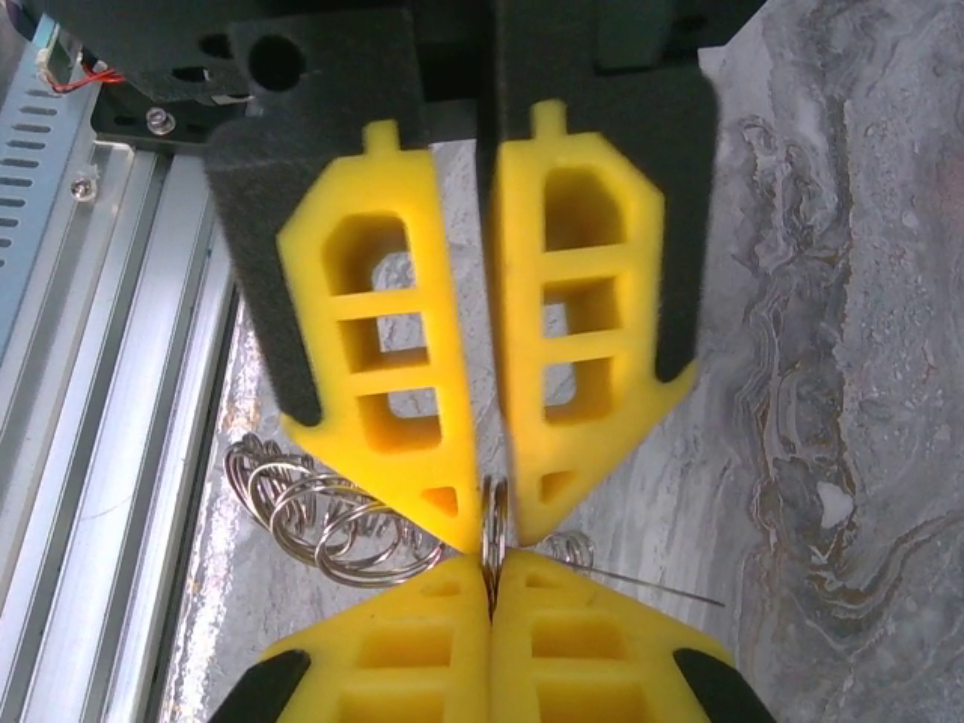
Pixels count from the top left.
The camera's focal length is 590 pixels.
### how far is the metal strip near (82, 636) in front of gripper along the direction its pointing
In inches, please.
3.8 in

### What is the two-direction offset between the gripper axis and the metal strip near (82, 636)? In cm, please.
left: 16.2 cm, down: 12.7 cm

